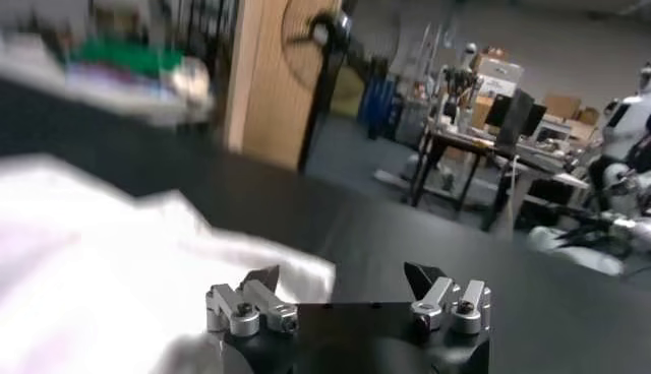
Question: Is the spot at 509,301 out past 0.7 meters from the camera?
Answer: no

